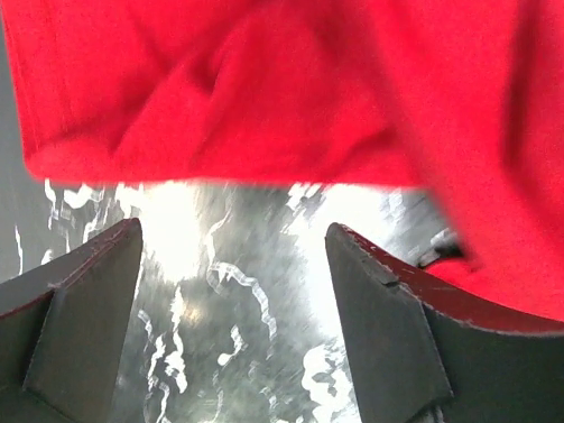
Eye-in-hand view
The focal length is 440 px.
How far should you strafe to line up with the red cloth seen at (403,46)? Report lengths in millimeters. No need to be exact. 60 mm to the right
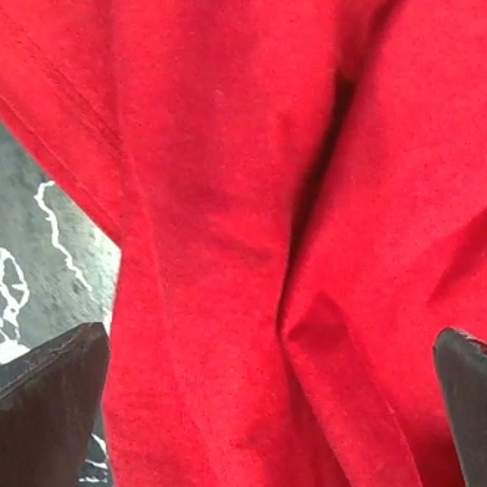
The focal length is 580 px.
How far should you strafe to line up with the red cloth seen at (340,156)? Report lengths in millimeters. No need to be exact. 23 mm to the right
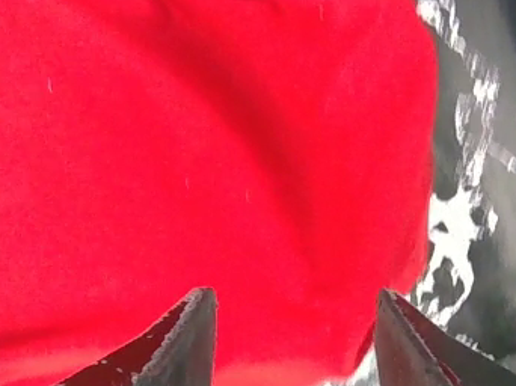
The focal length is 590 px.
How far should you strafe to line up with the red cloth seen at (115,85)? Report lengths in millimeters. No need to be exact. 91 mm to the left
